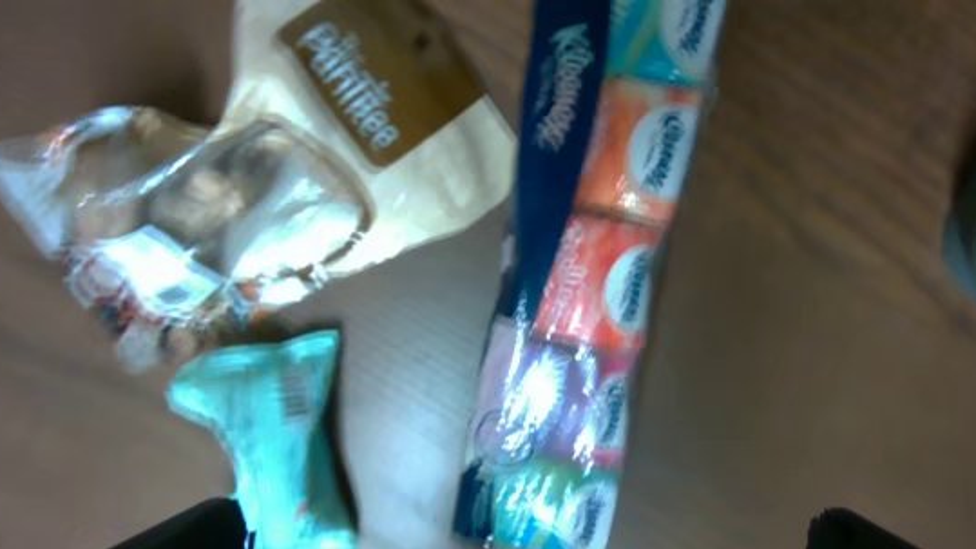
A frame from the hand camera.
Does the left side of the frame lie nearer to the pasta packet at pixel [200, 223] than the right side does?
Yes
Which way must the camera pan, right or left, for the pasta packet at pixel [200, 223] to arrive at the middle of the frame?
Left
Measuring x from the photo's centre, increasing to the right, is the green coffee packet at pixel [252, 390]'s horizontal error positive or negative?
Negative
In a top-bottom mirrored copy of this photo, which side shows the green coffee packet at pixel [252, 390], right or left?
Left
